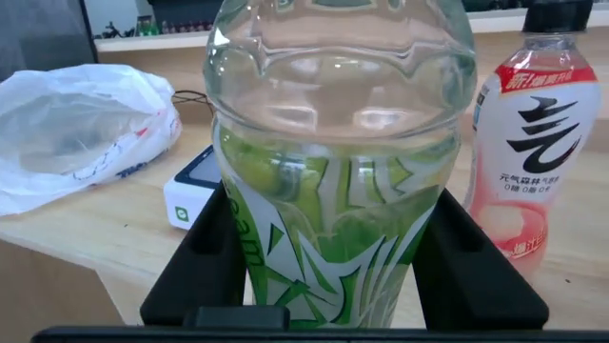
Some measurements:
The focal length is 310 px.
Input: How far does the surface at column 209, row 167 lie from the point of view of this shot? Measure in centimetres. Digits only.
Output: 37.7
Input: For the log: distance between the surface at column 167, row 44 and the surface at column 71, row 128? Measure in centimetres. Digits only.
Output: 26.3
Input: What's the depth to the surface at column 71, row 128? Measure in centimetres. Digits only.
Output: 64.3
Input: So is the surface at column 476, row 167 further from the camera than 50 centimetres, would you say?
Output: Nope.
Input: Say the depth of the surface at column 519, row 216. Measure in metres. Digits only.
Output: 0.214
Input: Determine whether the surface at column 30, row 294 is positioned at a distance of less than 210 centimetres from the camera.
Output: Yep.
